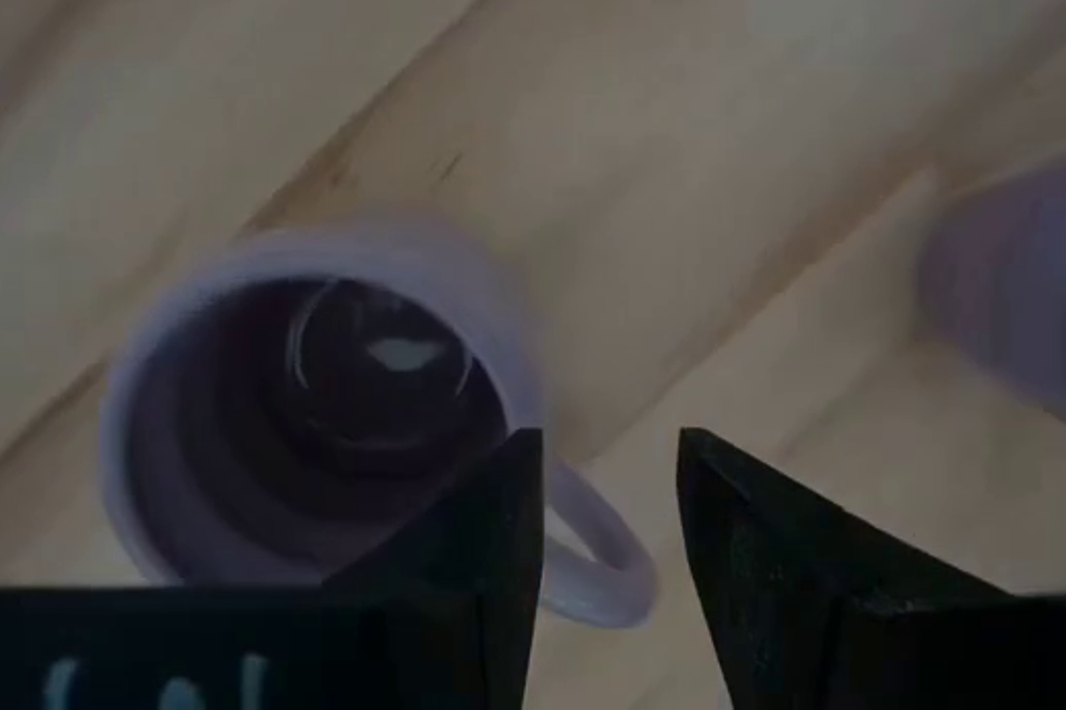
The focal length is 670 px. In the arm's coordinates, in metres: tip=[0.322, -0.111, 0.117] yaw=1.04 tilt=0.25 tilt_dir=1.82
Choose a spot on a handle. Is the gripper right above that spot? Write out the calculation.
Handle: pixel (601, 589)
Going straight down, the gripper lands at: (523, 339)
Gap right in the image ≈ 0.007 m
Gap up in the image ≈ -0.047 m
Image right, in the arm's axes = (cos(yaw), sin(yaw)) = (cos(1.04), sin(1.04)) = (0.506, 0.862)
Image up, in the arm's axes = (-sin(yaw), cos(yaw)) = (-0.862, 0.506)
Move = gap right * image right + gap up * image up = 0.007 * (0.506, 0.862) + (-0.047) * (-0.862, 0.506) = (0.044, -0.018) m
Goal = tip + move = (0.322, -0.111) + (0.044, -0.018) = (0.366, -0.129) m
Distance to move = sqrt(0.044^2 + (-0.018)^2) = 0.048 m
Lined up (within 0.02 m)? 0.048 >= 0.02, so no
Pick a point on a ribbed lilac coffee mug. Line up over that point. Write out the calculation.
Ribbed lilac coffee mug: pixel (326, 372)
Going straight down, the gripper lands at: (523, 339)
Gap right in the image ≈ -0.066 m
Gap up in the image ≈ -0.010 m
Image right, in the arm's axes = (cos(yaw), sin(yaw)) = (cos(1.04), sin(1.04)) = (0.506, 0.862)
Image up, in the arm's axes = (-sin(yaw), cos(yaw)) = (-0.862, 0.506)
Move = gap right * image right + gap up * image up = -0.066 * (0.506, 0.862) + (-0.010) * (-0.862, 0.506) = (-0.025, -0.062) m
Goal = tip + move = (0.322, -0.111) + (-0.025, -0.062) = (0.297, -0.173) m
Distance to move = sqrt((-0.025)^2 + (-0.062)^2) = 0.067 m
Lined up already (within 0.02 m)? 0.067 >= 0.02, so no
